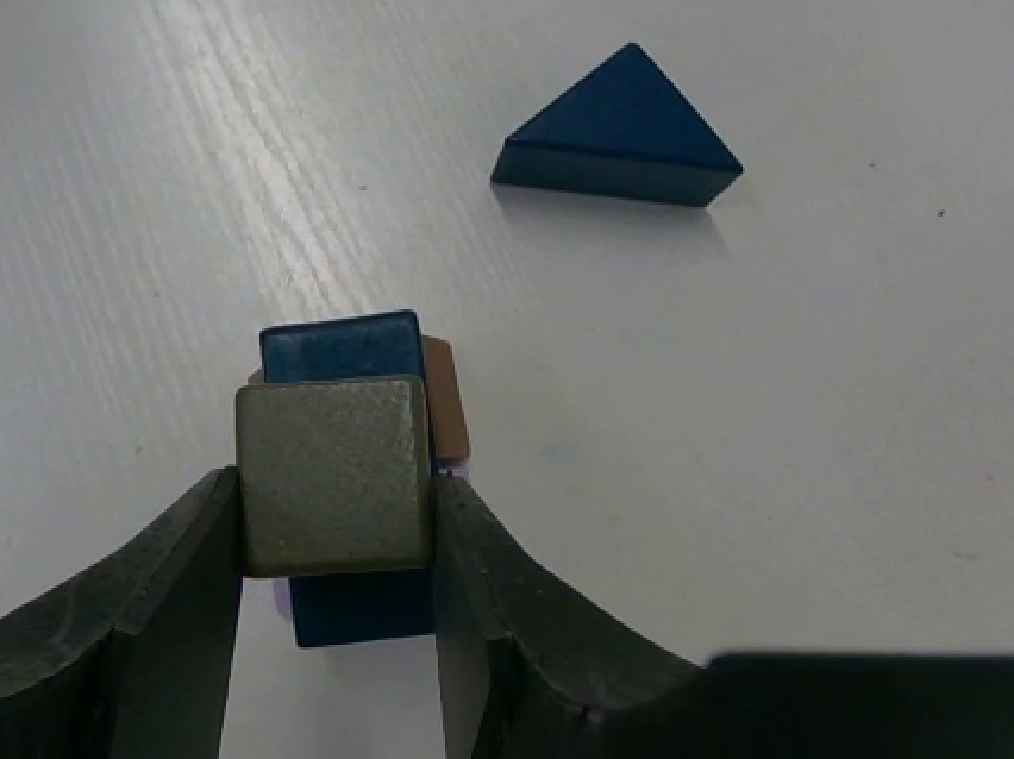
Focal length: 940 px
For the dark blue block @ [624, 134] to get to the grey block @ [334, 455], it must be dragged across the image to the left.
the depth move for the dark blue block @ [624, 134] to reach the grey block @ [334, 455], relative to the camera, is closer
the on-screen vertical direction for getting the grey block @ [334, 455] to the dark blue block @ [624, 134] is up
